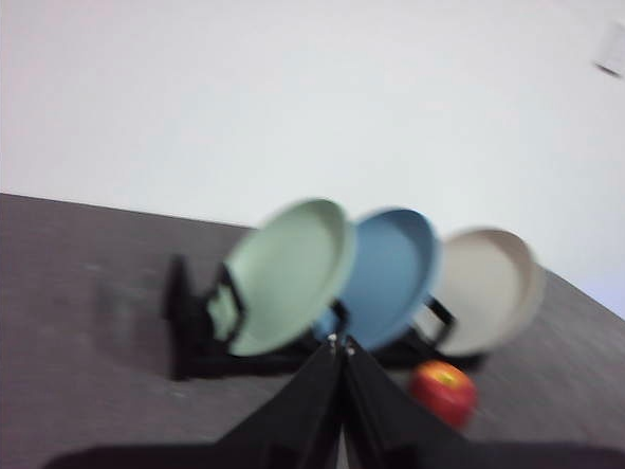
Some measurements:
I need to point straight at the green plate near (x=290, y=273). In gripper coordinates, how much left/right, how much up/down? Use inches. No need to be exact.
left by 2 in and down by 5 in
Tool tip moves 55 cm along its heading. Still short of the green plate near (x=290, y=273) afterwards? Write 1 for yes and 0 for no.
0
